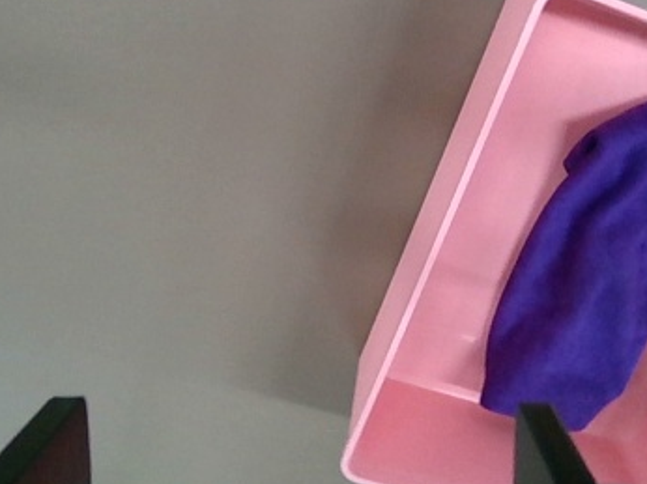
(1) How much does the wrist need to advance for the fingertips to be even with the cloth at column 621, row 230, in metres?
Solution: about 0.308 m
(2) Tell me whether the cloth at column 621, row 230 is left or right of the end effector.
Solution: right
